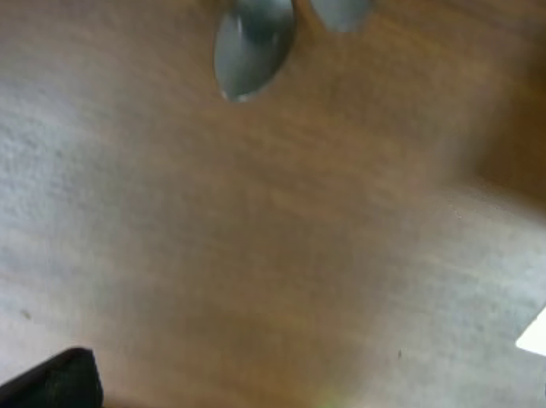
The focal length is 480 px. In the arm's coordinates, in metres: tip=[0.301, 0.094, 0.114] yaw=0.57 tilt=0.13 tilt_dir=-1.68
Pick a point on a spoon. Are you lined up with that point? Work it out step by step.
Spoon: at (256, 28)
Spot straight below the gripper: (350, 127)
Offset right in the picture ≈ -0.035 m
Offset up in the picture ≈ 0.042 m
Picture right, in the arm's axes = (cos(yaw), sin(yaw)) = (cos(0.57), sin(0.57)) = (0.842, 0.540)
Picture up, in the arm's axes = (-sin(yaw), cos(yaw)) = (-0.540, 0.842)
Move = offset right × picture right + offset up × picture up = -0.035 × (0.842, 0.540) + 0.042 × (-0.540, 0.842) = (-0.052, 0.016) m
Target = tip + move = (0.301, 0.094) + (-0.052, 0.016) = (0.249, 0.110) m
Length of the move = √((-0.052)² + 0.016²) = 0.054 m
Lined up (within 0.02 m)? 0.054 ≥ 0.02, so no
